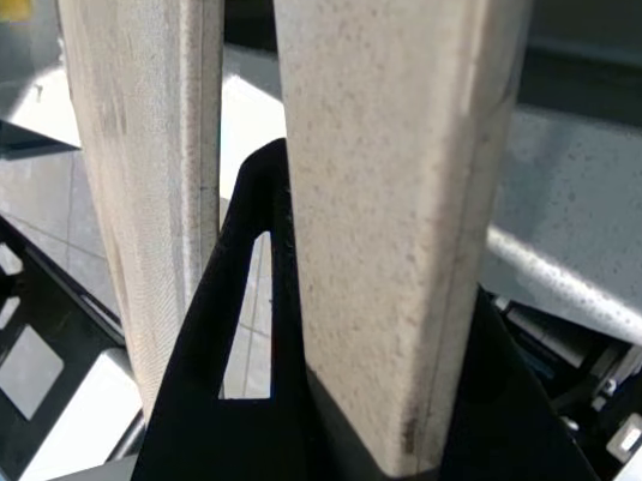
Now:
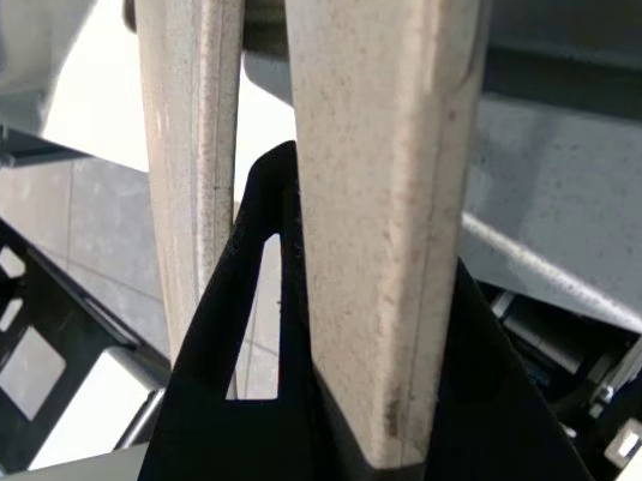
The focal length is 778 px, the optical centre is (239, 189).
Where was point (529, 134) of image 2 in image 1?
[543, 143]
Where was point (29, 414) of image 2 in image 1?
[27, 413]
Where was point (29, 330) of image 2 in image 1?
[26, 329]
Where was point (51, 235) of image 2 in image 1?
[51, 224]
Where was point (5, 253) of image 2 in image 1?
[2, 250]
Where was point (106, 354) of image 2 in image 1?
[104, 355]
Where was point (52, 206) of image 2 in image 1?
[52, 190]
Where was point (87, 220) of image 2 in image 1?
[87, 204]
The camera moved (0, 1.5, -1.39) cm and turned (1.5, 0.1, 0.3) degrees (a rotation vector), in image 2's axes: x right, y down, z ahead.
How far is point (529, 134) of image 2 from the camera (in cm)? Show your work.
Same point in image 1: (543, 143)
Lens distortion: small
Corrected for the turn = (543, 143) rotated by (-1.5, -0.1, -0.3) degrees = (541, 162)
Parallax in y = 162 - 134 = 28 px
Pixels from centre = 162 - 189 = -27 px
Depth = (focal length × move down - pixels from centre × move ahead) / parallax = (778 × 1.5 - (-27) × (-1.39)) / 28 = (1167 - 37.53) / 28 = 1129.47 / 28 = 40.3 cm
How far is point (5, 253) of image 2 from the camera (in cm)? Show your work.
Same point in image 1: (2, 250)
Lens distortion: small
Corrected for the turn = (2, 250) rotated by (-1.5, -0.1, -0.3) degrees = (0, 272)
Parallax in y = 272 - 253 = 19 px
Pixels from centre = 272 - 189 = 83 px
Depth = (focal length × move down - pixels from centre × move ahead) / parallax = (778 × 1.5 - 83 × (-1.39)) / 19 = (1167 - (-115.37)) / 19 = 1282.37 / 19 = 67.5 cm
